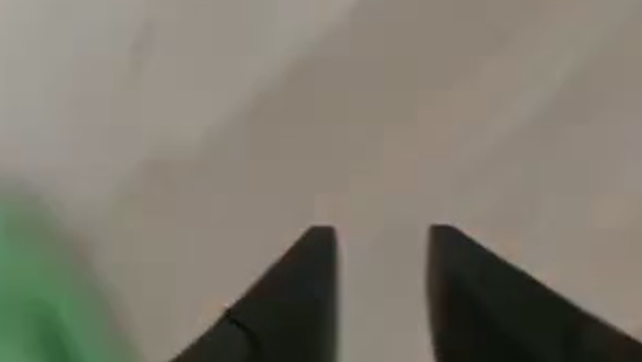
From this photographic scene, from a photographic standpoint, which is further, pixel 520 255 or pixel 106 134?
pixel 520 255

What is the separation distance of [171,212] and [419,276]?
0.330 ft

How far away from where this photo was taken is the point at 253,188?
0.847 feet

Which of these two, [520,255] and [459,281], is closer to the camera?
[459,281]

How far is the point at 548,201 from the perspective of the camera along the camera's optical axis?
28.5 centimetres

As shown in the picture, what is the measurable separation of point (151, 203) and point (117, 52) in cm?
5.5

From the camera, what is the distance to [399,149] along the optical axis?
0.266m

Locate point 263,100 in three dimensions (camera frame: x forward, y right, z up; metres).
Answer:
(0.251, -0.021, 0.029)

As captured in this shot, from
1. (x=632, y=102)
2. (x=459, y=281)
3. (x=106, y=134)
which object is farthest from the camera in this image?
(x=632, y=102)

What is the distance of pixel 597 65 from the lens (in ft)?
0.903

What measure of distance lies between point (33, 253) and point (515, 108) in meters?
0.187

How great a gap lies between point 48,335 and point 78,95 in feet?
0.275

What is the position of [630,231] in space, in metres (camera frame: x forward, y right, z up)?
(0.296, 0.131, -0.021)

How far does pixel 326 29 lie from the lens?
0.821ft

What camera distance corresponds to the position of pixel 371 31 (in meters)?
0.254

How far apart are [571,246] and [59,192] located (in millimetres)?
203

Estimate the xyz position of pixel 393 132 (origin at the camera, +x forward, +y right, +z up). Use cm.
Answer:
(26.4, 2.7, 1.9)

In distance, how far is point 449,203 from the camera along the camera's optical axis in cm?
27.6

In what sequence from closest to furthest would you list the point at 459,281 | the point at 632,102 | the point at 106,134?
the point at 459,281
the point at 106,134
the point at 632,102

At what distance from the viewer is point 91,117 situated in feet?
0.789

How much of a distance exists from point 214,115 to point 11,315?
0.099m

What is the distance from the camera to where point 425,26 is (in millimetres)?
258
